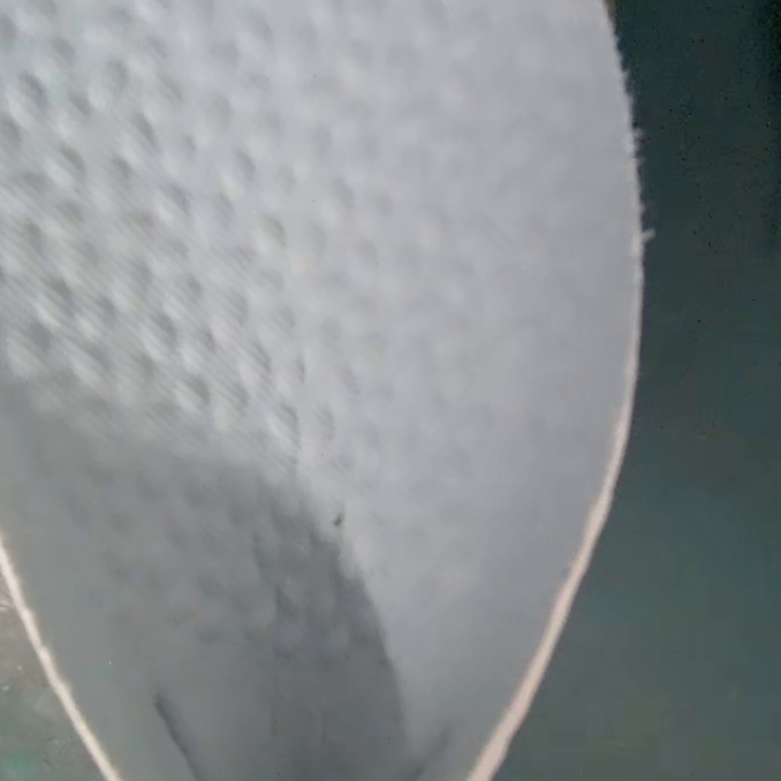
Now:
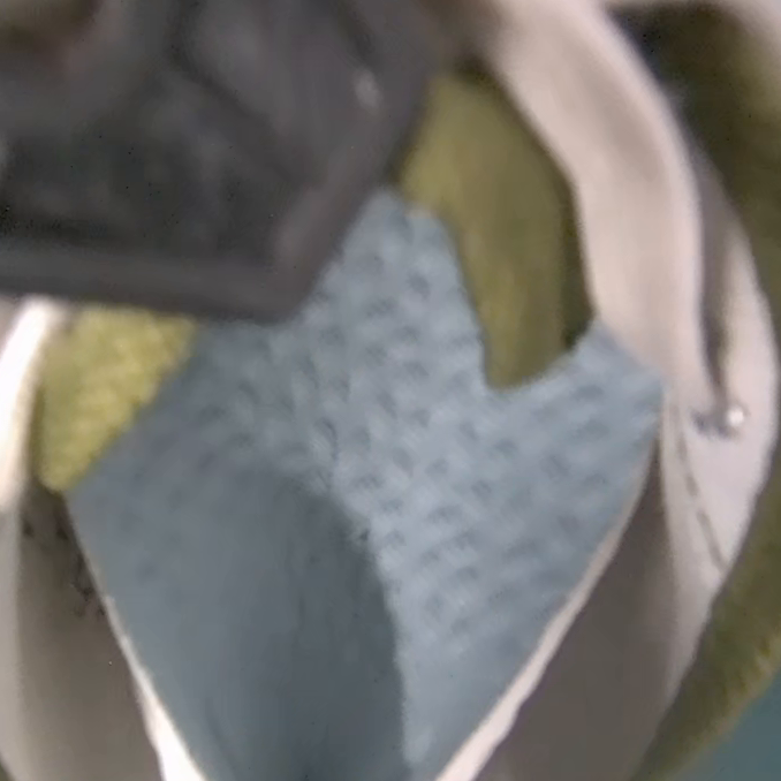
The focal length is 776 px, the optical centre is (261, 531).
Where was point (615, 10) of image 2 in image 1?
out of view
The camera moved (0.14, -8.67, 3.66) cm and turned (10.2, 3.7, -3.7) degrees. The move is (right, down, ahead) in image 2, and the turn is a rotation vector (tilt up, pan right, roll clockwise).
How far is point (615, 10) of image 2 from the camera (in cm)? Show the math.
In image 1: out of view, so can't triangulate
Depth by eye ≈ 4.5 cm
